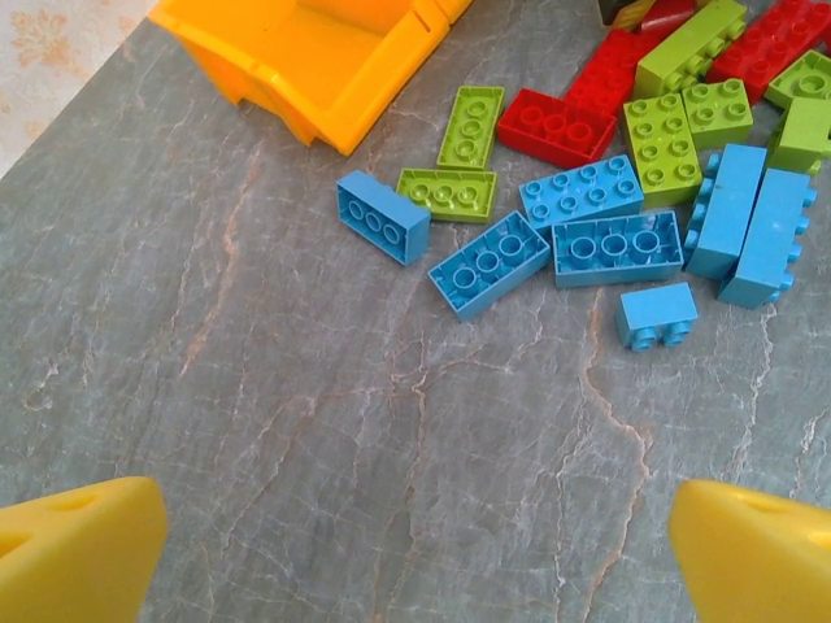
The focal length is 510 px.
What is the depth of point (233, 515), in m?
0.304
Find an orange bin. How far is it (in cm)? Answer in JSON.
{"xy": [325, 64], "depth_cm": 41.0}
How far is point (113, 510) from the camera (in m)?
0.079
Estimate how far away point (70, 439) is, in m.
0.355
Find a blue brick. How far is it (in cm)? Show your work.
Pixel: (491, 265)
Opposite edges: (446, 298), (536, 233)
Size in pixels = √((536 − 446)² + (298 − 233)²) = 111 px
Actual size ≈ 6.4 cm
Distance = focal length × actual size ÷ size in pixels = 510 × 6.4 ÷ 111 = 29.4 cm
